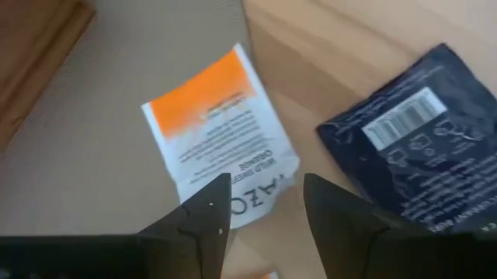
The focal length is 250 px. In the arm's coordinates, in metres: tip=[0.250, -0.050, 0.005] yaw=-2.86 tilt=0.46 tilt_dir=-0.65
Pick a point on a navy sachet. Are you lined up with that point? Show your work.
Navy sachet: pixel (423, 163)
Where the gripper would land: (277, 178)
Gap right in the image ~ 0.063 m
Gap up in the image ~ 0.009 m
Image right, in the arm's axes = (cos(yaw), sin(yaw)) = (cos(-2.86), sin(-2.86)) = (-0.961, -0.278)
Image up, in the arm's axes = (-sin(yaw), cos(yaw)) = (0.278, -0.961)
Move = gap right * image right + gap up * image up = 0.063 * (-0.961, -0.278) + 0.009 * (0.278, -0.961) = (-0.058, -0.026) m
New position = tip + move = (0.250, -0.050) + (-0.058, -0.026) = (0.192, -0.076) m
Distance to move = sqrt((-0.058)**2 + (-0.026)**2) = 0.064 m
Lined up (within 0.02 m)? 0.064 >= 0.02, so no
